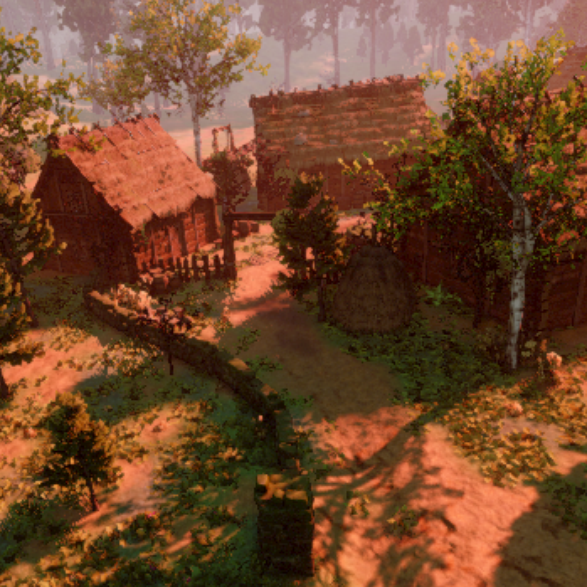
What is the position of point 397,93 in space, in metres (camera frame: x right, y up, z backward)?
(7.28, 14.70, -41.59)

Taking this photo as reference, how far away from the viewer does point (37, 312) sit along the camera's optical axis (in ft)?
83.7

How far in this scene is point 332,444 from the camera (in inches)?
649

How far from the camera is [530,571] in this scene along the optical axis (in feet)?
40.4

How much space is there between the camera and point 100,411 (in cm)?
1808

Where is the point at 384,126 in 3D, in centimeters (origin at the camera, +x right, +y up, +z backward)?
(614, 1192, -4034)

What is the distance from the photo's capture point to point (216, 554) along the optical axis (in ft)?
41.3

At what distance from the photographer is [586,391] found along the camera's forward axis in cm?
1817

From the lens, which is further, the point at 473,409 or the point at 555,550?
the point at 473,409

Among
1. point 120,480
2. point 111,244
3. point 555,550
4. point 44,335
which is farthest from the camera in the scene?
point 111,244

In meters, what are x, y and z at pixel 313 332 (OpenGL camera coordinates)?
(0.68, -1.60, -22.73)

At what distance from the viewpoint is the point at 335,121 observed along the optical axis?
4060 centimetres

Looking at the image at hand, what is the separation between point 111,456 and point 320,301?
1197 centimetres

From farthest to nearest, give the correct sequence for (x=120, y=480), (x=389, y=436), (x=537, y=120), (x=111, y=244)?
1. (x=111, y=244)
2. (x=537, y=120)
3. (x=389, y=436)
4. (x=120, y=480)

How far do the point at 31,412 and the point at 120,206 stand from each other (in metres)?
13.0

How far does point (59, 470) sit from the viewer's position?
1252cm

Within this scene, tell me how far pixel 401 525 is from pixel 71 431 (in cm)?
852

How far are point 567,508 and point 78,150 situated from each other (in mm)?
26109

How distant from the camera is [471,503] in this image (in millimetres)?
14087

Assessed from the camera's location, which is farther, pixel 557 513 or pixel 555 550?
pixel 557 513

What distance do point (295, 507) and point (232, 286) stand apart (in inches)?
663

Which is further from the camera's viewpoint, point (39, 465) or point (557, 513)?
point (39, 465)

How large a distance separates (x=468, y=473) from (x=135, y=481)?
9043 millimetres
